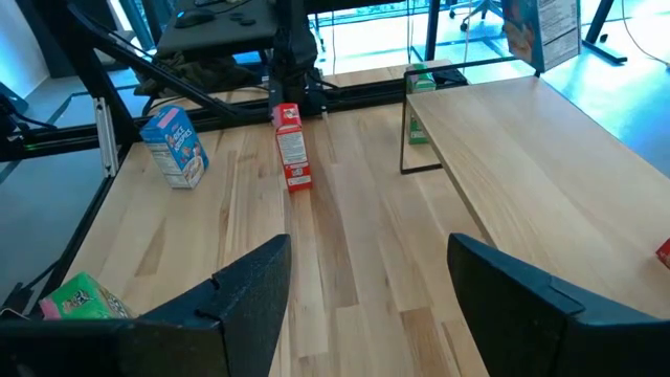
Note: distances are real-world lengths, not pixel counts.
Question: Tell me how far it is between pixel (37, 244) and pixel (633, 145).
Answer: roughly 257.2 cm

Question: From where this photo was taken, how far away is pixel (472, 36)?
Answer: roughly 317.0 cm

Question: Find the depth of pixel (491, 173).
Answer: roughly 35.6 cm

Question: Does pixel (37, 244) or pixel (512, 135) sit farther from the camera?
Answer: pixel (37, 244)

